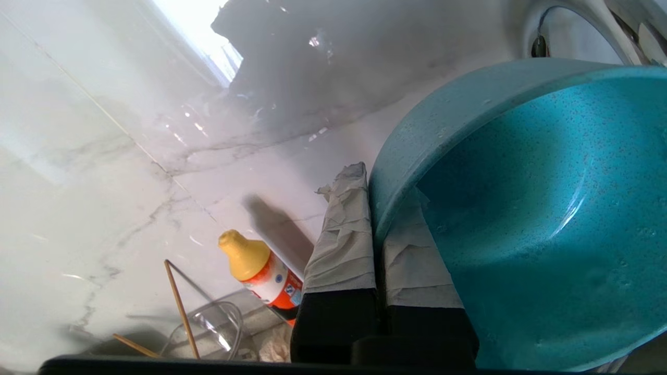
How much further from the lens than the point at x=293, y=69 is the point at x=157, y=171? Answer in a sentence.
The distance from the camera to the point at x=157, y=171 minus the distance to the point at x=293, y=69 comes out to 0.055 metres.
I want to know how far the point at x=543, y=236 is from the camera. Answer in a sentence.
The distance from the camera to the point at x=543, y=236 is 0.174 metres.
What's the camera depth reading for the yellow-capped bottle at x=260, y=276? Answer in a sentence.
The distance from the camera to the yellow-capped bottle at x=260, y=276 comes out to 0.390 metres.
